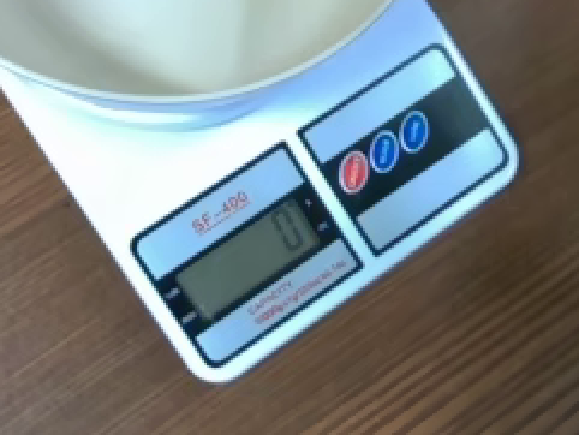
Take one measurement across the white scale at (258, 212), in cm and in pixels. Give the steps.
Physical size ≈ 15.0 cm
Edge pixels: (98, 234), (433, 13)
Size in pixels = √((433 − 98)² + (234 − 13)²) = 401 px
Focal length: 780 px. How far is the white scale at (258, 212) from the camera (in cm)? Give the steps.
Distance from the camera = focal length × physical size ÷ size in pixels = 780 × 15.0 ÷ 401 = 29.2 cm
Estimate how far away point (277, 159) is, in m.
0.284
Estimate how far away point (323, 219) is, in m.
0.287
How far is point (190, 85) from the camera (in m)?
0.264
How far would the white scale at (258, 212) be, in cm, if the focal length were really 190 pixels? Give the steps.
Distance from the camera = focal length × physical size ÷ size in pixels = 190 × 15.0 ÷ 401 = 7.1 cm
